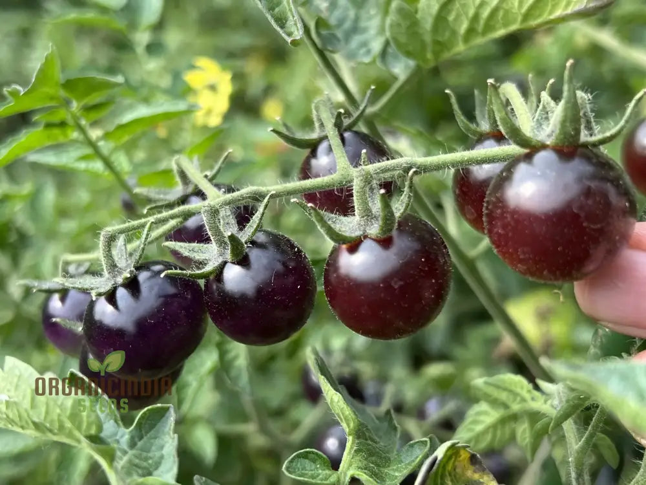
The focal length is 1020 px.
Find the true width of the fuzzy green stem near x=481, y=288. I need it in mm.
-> 4 millimeters
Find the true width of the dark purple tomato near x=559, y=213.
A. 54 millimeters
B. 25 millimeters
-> B
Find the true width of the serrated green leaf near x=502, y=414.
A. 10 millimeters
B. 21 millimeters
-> B
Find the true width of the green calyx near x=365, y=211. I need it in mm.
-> 18 millimeters
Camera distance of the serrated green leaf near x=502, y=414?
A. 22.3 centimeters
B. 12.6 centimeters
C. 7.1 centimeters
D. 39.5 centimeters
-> A
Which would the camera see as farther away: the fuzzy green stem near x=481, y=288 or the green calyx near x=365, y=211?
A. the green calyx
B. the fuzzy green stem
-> B
